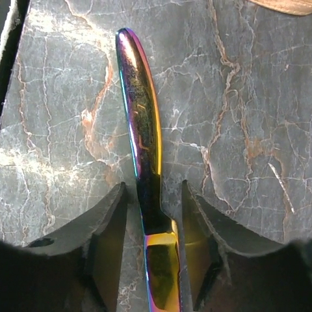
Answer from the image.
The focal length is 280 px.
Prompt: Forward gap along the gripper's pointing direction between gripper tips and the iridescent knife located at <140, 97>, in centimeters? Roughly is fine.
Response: It's 3 cm.

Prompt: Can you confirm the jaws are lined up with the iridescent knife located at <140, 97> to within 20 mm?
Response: no

